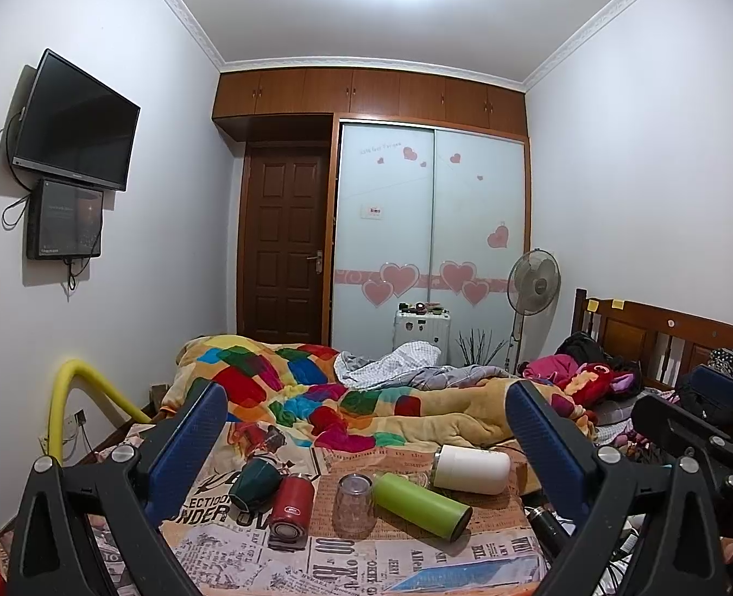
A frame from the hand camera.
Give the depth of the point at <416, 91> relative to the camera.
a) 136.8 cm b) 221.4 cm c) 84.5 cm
b)
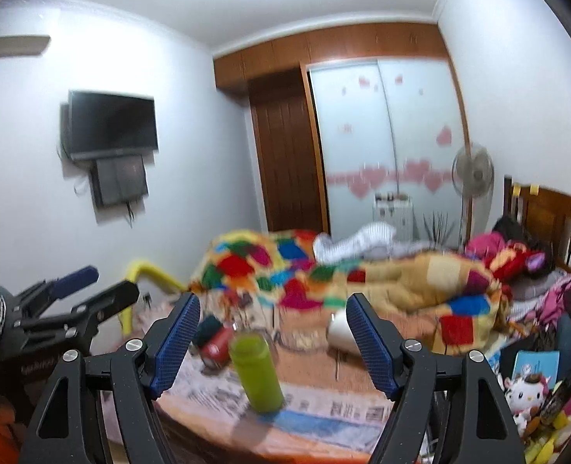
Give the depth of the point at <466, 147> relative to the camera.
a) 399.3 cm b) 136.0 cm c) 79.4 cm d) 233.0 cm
b)
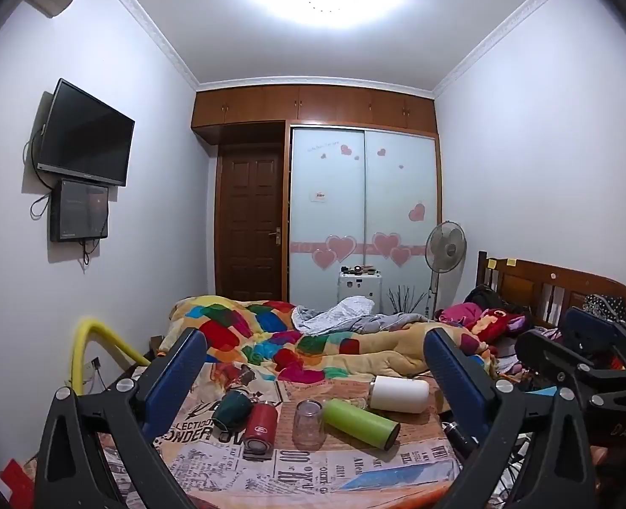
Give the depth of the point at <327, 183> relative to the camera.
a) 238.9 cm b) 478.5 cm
a)
